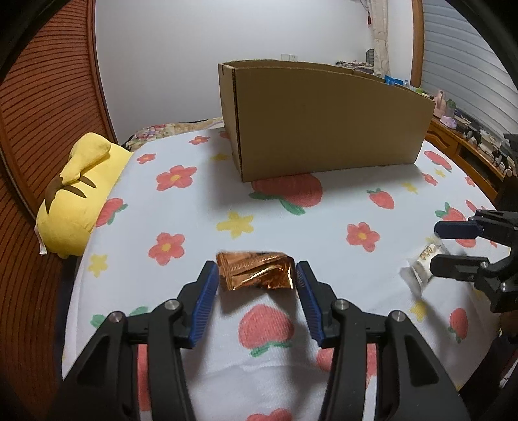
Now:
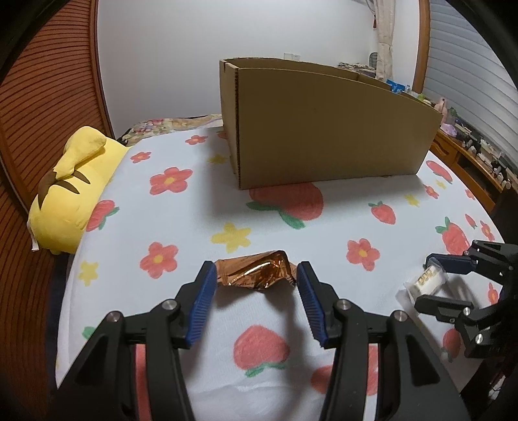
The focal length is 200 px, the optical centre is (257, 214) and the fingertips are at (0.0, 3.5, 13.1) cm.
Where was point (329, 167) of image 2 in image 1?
[326, 158]
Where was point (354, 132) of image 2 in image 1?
[348, 124]
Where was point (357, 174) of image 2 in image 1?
[355, 164]
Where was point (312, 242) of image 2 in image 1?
[313, 227]
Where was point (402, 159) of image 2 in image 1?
[398, 149]
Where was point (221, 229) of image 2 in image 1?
[225, 217]
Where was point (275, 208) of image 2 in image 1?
[276, 197]
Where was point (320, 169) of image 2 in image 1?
[318, 161]
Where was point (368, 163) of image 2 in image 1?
[364, 153]
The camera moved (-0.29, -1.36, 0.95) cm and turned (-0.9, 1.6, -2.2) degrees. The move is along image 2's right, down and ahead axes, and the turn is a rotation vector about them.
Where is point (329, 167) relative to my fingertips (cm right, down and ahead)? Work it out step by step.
Match in image 1: (326, 158)
Lens distortion: small
Corrected for the turn = (326, 158) rotated by (0.9, -1.6, 2.2) degrees = (322, 158)
Shift in y = 158 - 167 = -9 px, too small to triangulate
Depth by eye: about 20.8 cm
Right of the camera: about 8.0 cm
Down from the camera: about -5.3 cm
Offset = (right, down, depth) - fingertips = (8.0, -5.3, 20.8) - (0.0, 3.5, 13.1) = (8.0, -8.8, 7.7) cm
Is that point where the fingertips would close? no
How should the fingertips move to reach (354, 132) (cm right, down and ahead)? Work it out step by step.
Match in image 1: (348, 124)
Lens distortion: too large to triangulate
Depth by eye: about 17.6 cm
Right of the camera: about 10.1 cm
Down from the camera: about -8.5 cm
Offset = (right, down, depth) - fingertips = (10.1, -8.5, 17.6) - (0.0, 3.5, 13.1) = (10.1, -12.0, 4.5) cm
Is that point where the fingertips would close? no
